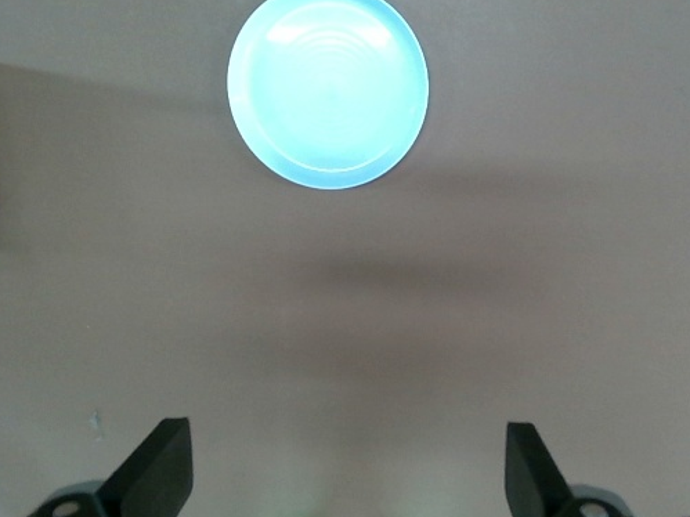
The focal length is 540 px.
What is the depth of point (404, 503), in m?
0.653
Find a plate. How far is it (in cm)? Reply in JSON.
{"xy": [328, 76], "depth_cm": 50.4}
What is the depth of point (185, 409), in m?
0.617
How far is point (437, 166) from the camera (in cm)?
53.1
